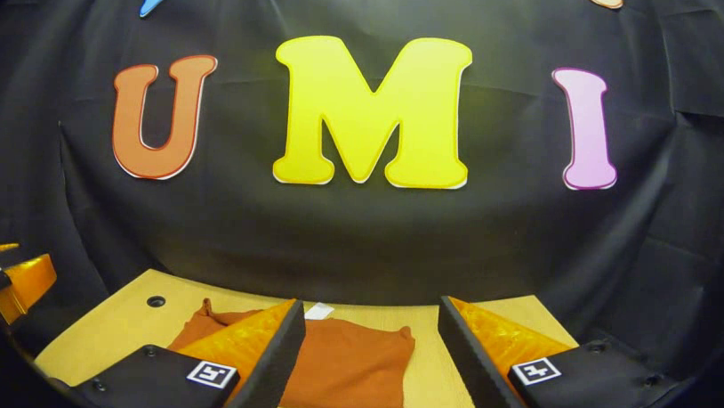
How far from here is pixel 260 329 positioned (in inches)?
4.33

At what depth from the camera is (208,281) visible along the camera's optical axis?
69.5 centimetres

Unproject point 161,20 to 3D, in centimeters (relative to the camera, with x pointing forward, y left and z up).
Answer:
(42.3, 50.7, 48.8)

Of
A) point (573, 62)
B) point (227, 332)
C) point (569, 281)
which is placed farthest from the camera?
point (569, 281)

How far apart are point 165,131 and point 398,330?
0.73 m

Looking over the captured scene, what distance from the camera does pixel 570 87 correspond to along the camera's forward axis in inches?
17.87

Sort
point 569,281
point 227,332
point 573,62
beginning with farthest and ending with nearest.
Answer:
1. point 569,281
2. point 573,62
3. point 227,332

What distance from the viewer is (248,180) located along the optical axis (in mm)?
532

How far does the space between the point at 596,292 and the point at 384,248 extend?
69.3 cm

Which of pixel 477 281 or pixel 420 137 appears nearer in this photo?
pixel 420 137

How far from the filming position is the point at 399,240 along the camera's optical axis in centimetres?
55.6

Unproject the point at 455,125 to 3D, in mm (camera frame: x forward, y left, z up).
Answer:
(484, -172, 161)

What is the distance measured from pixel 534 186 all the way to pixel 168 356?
2.036 feet

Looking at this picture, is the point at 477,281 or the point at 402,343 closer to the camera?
the point at 402,343

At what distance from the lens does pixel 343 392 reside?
1.275 ft

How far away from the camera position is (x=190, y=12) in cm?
43.4

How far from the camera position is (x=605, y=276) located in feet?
1.93

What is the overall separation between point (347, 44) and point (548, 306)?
2.949 feet

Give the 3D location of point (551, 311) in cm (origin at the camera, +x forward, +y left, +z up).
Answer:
(64.8, -54.5, -37.4)

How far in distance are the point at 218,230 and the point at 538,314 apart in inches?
32.25

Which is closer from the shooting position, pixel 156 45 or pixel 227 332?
pixel 227 332

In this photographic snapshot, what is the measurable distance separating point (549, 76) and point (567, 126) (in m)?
0.13

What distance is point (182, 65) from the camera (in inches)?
18.58
